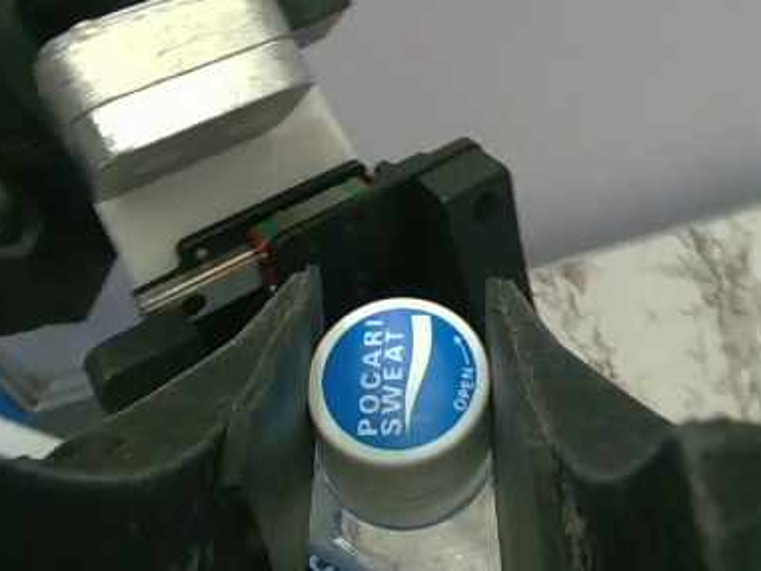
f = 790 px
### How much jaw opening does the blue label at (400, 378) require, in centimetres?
Maybe 2.3 centimetres.

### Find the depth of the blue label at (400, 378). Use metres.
0.120 metres, roughly.

